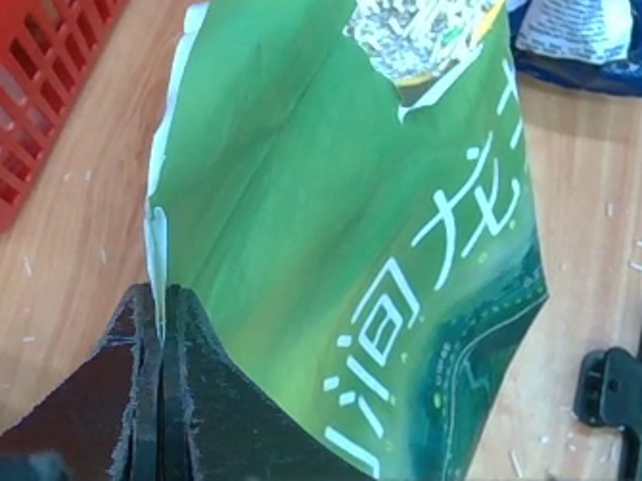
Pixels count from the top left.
[request] how far past the point at <142, 351> is the point at <10, 340>, depth-wise
Round it.
[reply] 0.32 meters.
[request] distance camera the point at <562, 242>
Round it.
[reply] 0.44 meters.
[request] How far apart, point to point, are the point at <142, 351> and the point at <10, 340>? Round it.
[reply] 0.36 meters.
[request] whats closer to the camera the point at <460, 52> or the point at <171, 209>
[reply] The point at <171, 209>.
[request] What's the as-the-crow-flies distance from the point at <290, 320> to the point at <422, 85>? Round it.
[reply] 0.07 meters.
